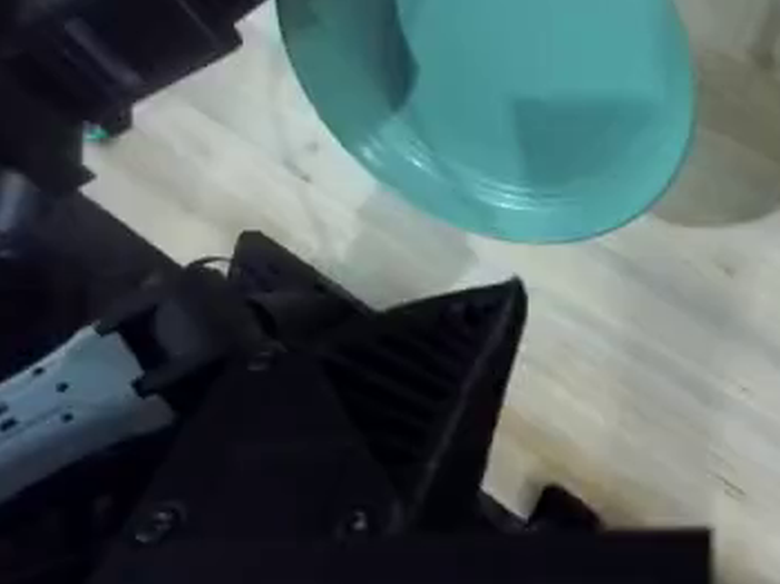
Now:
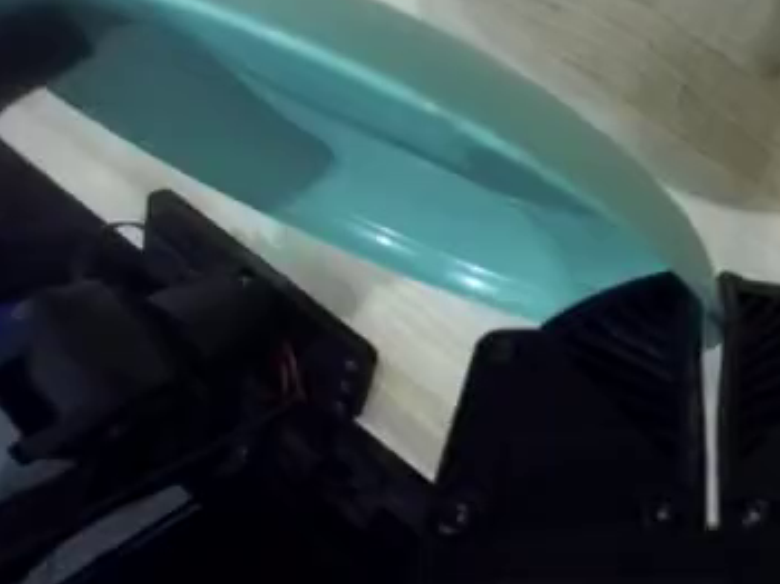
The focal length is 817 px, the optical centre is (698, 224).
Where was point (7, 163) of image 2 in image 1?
[105, 228]
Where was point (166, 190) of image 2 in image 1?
[254, 231]
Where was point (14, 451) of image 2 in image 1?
[135, 385]
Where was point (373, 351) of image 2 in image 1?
hidden
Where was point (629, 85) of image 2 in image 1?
hidden
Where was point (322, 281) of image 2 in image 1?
[385, 293]
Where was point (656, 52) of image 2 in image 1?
hidden
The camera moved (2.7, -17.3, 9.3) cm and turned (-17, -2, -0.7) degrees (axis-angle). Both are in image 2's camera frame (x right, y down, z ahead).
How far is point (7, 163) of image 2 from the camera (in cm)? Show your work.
In image 1: (105, 228)
Lens distortion: small
Without the rotation = (105, 228) rotated by (17, 2, 0.7) degrees = (124, -26)
Shift in y = -26 − 163 = -189 px
Pixels from centre = -26 − 224 = -250 px
Depth = (focal length × move down − pixels from centre × move ahead) ÷ shift = (817 × (-17.3) − (-250) × 9.3) ÷ (-189) = (-14134.1 − (-2325)) ÷ (-189) = -11809.1 ÷ (-189) = 62.5 cm
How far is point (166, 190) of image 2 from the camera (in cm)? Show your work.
In image 1: (254, 231)
Lens distortion: small
Without the rotation = (254, 231) rotated by (17, 2, 0.7) degrees = (274, -21)
Shift in y = -21 − 190 = -211 px
Pixels from centre = -21 − 224 = -245 px
Depth = (focal length × move down − pixels from centre × move ahead) ÷ shift = (817 × (-17.3) − (-245) × 9.3) ÷ (-211) = (-14134.1 − (-2278.5)) ÷ (-211) = -11855.6 ÷ (-211) = 56.2 cm
